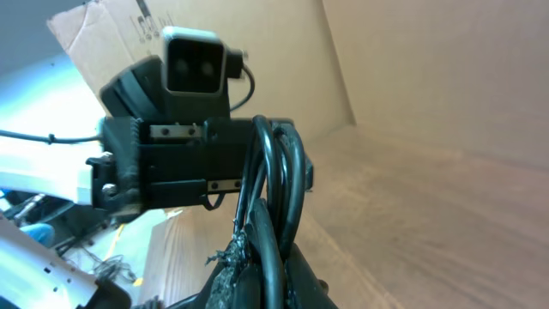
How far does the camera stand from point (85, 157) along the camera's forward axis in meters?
0.29

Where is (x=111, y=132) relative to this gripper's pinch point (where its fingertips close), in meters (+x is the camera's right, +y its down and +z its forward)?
(-0.102, -0.048, 0.081)

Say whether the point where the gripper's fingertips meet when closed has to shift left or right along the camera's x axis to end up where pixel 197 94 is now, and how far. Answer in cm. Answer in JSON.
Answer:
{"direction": "left", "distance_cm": 5.8}

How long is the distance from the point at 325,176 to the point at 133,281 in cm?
201.0

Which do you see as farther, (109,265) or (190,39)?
(109,265)

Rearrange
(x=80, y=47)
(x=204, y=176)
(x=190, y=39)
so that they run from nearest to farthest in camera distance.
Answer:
(x=190, y=39) → (x=204, y=176) → (x=80, y=47)

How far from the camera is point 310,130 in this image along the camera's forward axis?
104.7 cm

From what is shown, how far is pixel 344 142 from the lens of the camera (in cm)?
94.0

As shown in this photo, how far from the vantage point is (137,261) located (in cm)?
234.5

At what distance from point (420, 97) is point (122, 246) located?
9.601 ft

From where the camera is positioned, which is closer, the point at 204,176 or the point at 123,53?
the point at 204,176

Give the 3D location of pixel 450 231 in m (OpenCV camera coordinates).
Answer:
(0.292, 0.128, 0.453)

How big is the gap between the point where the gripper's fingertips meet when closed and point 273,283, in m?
0.03

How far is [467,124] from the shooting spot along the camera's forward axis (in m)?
0.60

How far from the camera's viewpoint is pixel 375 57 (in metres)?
0.77

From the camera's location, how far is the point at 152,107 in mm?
256

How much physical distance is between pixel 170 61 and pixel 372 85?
0.76 m

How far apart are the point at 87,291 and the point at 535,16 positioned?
75.2 cm

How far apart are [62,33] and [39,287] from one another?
68.3cm

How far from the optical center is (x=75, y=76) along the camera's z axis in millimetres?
2945

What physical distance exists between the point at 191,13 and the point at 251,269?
91.3cm

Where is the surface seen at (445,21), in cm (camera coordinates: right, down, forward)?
(33.8, -25.6, 54.0)

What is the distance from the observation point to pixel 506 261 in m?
0.38

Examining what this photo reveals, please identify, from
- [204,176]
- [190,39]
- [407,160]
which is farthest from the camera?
[407,160]

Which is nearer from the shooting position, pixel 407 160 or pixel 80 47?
pixel 407 160

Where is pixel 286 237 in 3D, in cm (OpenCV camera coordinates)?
(0.4, 2.5, 8.3)

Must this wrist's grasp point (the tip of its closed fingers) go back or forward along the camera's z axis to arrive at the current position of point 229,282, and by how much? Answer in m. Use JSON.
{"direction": "back", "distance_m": 0.030}
